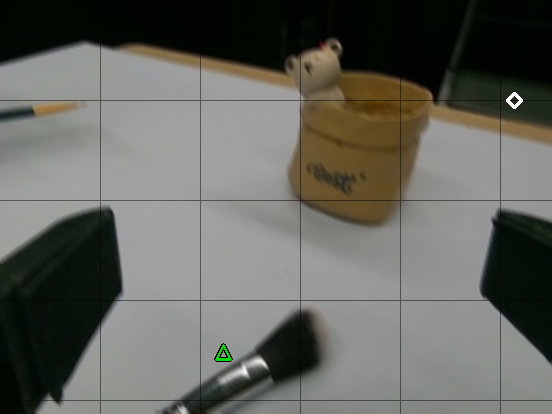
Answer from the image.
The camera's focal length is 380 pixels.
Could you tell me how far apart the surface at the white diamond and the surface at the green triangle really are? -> 1.663 meters.
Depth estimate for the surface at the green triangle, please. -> 0.175 meters.
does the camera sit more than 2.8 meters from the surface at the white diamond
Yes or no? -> No.
